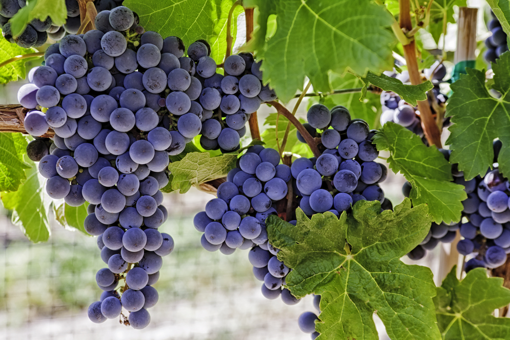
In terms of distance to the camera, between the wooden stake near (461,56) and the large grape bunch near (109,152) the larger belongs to the wooden stake.
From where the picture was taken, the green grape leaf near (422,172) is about 378 millimeters away.
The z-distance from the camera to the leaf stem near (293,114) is 378 millimeters.
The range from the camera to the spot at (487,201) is 398 millimeters.
